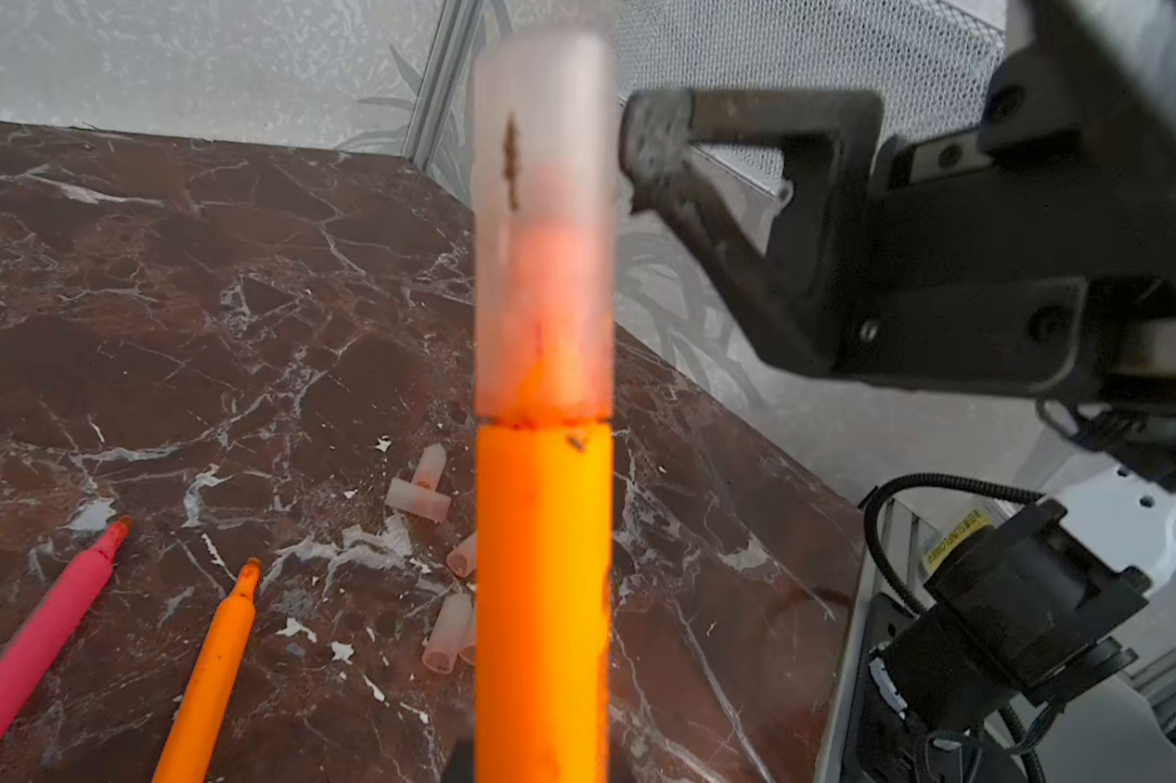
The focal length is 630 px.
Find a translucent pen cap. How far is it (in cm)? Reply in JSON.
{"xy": [543, 82], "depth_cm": 5.8}
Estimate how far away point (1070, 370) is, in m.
0.116
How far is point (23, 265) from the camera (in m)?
0.376
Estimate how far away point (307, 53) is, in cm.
69.3
